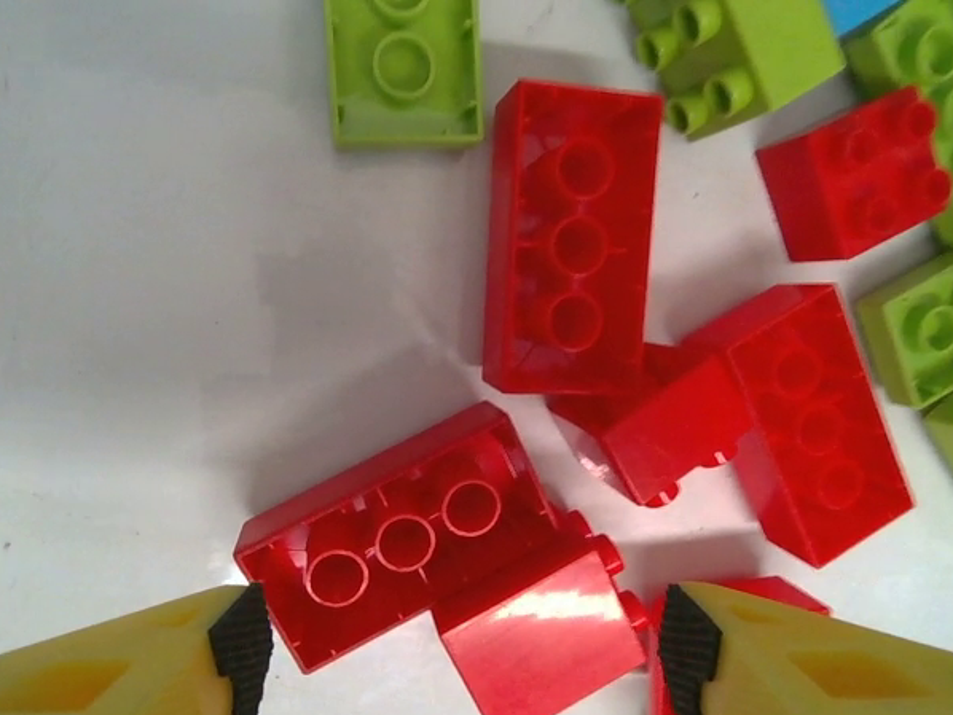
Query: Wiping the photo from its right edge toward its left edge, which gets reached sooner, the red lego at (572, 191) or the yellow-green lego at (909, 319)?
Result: the yellow-green lego
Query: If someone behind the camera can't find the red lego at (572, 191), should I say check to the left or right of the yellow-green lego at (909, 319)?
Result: left
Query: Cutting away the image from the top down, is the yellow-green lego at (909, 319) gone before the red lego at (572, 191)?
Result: no
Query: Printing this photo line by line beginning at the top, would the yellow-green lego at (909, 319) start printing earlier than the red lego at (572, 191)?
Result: no
